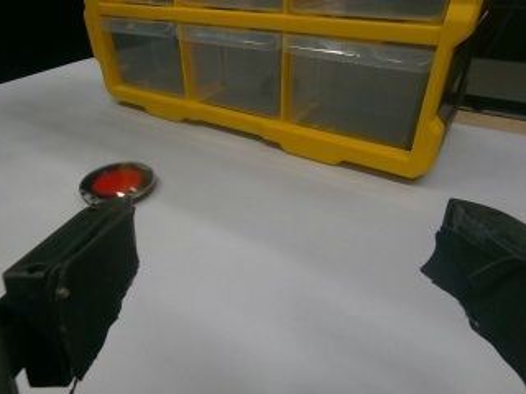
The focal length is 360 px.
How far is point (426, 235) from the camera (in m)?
0.243
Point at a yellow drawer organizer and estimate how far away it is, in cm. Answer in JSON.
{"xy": [316, 74], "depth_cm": 30.2}
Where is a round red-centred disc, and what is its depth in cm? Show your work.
Position in the image: (125, 179)
Edge pixels: (81, 186), (153, 178)
Size in the image = √((153 − 81)² + (186 − 178)²) = 72 px
True size ≈ 6.0 cm
Distance = focal length × true size / size in the image = 360 × 6.0 / 72 = 30.0 cm
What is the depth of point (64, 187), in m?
0.307
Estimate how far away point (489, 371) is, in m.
0.165
